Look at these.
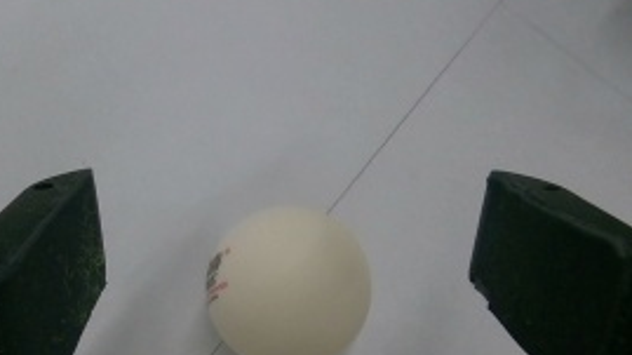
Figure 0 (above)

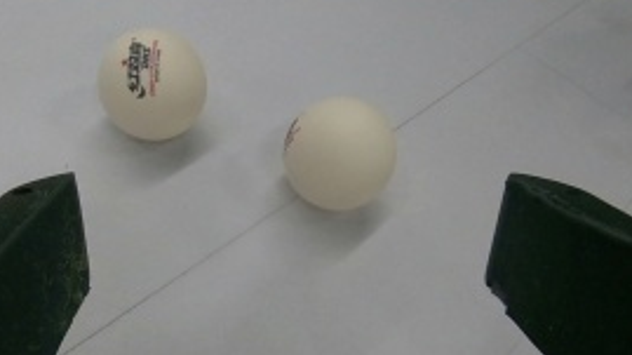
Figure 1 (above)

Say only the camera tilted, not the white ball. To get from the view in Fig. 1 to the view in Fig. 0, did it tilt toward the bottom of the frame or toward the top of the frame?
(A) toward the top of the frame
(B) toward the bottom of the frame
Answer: A
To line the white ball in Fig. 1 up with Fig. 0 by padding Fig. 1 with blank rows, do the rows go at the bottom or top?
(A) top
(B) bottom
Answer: A
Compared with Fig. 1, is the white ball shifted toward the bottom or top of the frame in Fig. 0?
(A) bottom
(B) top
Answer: A
